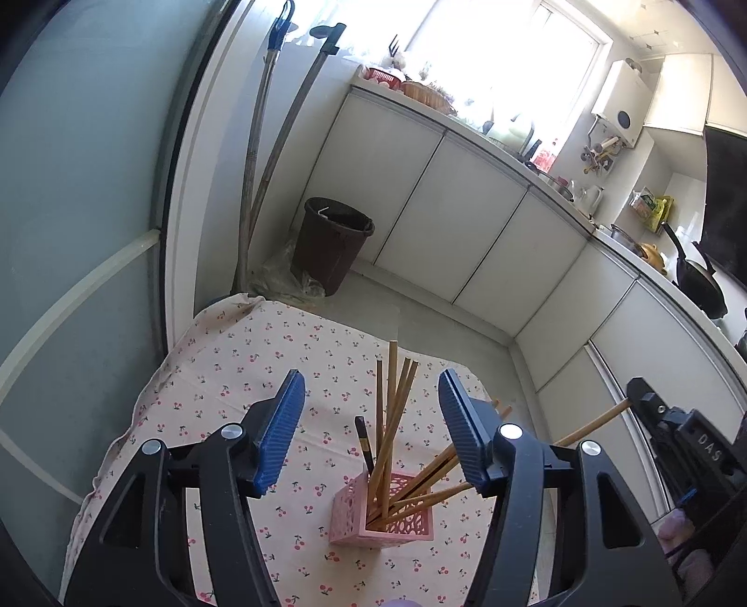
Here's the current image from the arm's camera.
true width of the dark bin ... 8 inches.
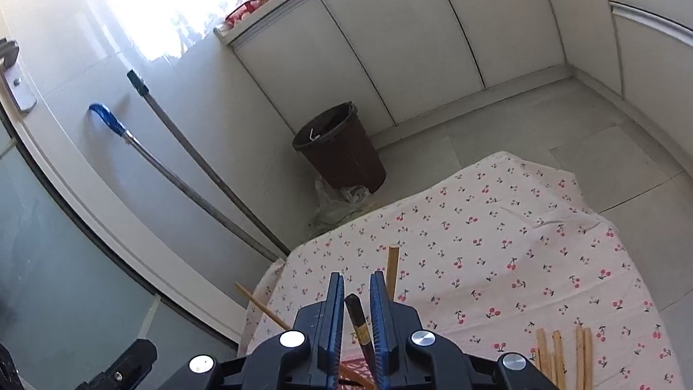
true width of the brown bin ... 8 inches.
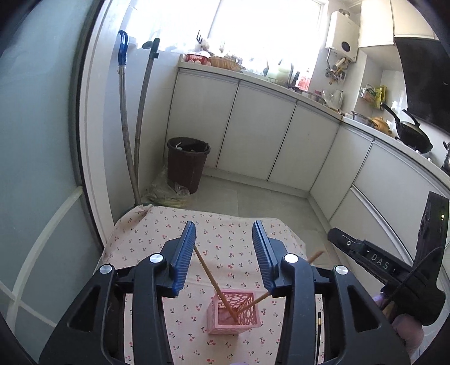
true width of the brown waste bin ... 8 inches.
